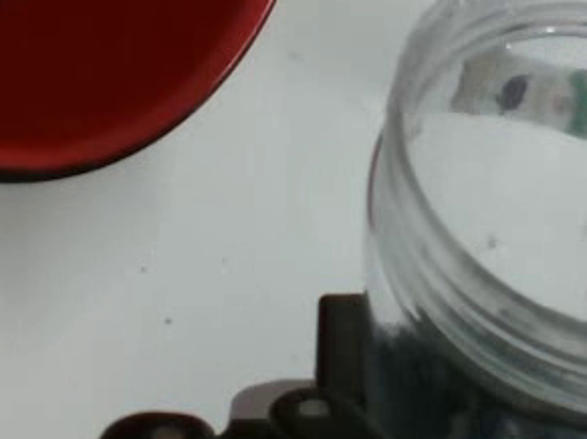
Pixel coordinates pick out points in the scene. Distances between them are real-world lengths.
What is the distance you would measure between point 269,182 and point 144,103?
0.13 metres

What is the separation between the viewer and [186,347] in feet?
1.34

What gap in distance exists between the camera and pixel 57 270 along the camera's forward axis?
1.172 ft

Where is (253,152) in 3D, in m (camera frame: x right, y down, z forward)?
(-0.013, -0.023, 0.406)

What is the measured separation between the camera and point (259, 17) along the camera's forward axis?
0.30 meters

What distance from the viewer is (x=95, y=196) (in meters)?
0.36

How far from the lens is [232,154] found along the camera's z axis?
399 mm

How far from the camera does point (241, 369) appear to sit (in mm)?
433

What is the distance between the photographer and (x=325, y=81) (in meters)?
0.42

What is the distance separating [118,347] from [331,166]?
0.11 meters

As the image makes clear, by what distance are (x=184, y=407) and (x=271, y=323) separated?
4.6cm

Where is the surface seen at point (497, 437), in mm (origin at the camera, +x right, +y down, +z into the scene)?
(27, 29, 161)

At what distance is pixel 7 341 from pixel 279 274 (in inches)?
4.48

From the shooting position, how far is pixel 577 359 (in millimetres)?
148

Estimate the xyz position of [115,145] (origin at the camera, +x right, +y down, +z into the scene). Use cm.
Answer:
(-4.0, -1.7, 27.9)

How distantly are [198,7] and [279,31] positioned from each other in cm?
9.8

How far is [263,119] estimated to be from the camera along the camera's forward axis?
40.6 cm

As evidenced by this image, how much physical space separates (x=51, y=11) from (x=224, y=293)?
0.14m
